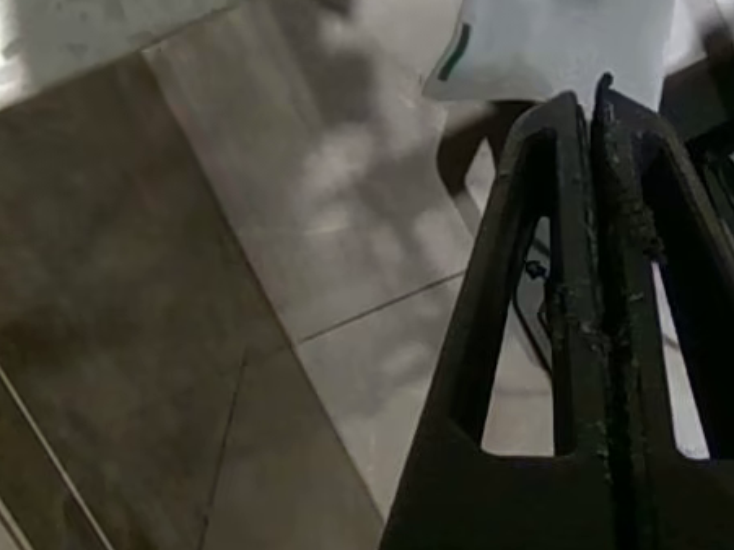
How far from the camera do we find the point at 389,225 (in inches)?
45.74

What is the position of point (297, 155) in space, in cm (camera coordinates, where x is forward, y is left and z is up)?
(113.3, 7.0, 12.9)

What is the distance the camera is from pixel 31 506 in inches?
20.96

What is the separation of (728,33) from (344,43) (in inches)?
16.52

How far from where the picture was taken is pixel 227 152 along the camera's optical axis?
1129mm

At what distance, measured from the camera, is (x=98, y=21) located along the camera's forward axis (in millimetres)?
171

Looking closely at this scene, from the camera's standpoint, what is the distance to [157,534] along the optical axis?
0.665 m

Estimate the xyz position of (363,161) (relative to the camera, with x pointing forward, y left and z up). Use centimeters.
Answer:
(113.7, 0.0, 12.3)

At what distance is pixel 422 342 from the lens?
1205 mm

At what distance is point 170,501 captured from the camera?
70.0 cm

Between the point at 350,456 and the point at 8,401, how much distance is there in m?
0.738

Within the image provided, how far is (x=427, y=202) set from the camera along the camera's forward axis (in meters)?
1.154

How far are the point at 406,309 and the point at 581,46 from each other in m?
1.036

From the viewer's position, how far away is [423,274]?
3.877 feet

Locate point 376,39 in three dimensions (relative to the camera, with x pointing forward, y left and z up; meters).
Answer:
(1.096, -0.013, 0.247)
